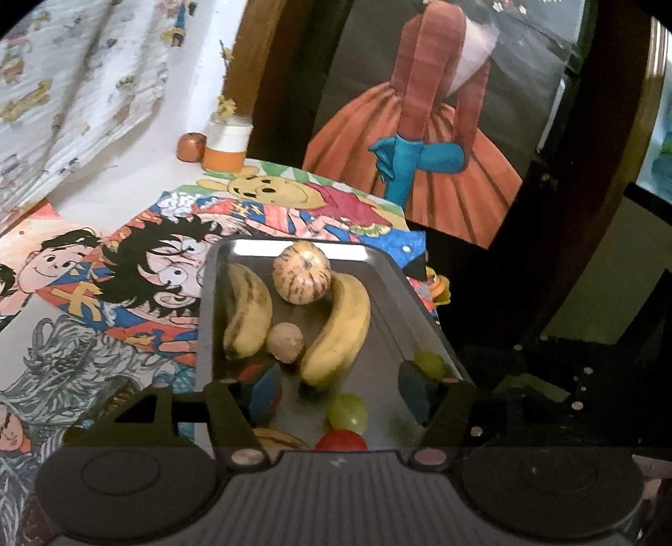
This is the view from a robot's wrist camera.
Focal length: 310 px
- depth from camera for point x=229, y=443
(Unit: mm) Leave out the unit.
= 63
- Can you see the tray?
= yes
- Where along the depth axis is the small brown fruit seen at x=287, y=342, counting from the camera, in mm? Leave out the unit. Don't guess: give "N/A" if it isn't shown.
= 212
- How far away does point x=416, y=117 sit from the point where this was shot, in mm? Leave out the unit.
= 687
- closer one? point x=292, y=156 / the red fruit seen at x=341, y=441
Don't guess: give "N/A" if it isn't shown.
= red fruit seen at x=341, y=441
